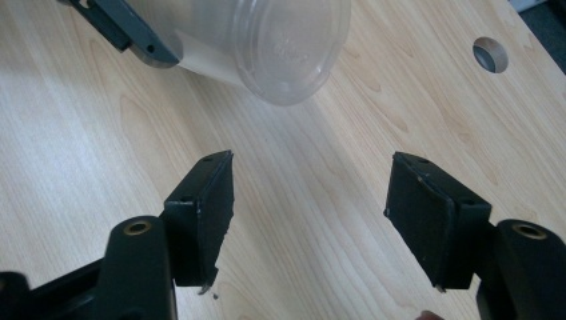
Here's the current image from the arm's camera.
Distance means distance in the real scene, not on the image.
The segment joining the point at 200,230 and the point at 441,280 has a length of 0.06 m.
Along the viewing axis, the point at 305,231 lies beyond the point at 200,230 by 0.18 m.
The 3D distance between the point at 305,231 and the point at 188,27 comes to 0.19 m.
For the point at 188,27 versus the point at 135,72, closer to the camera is the point at 188,27.
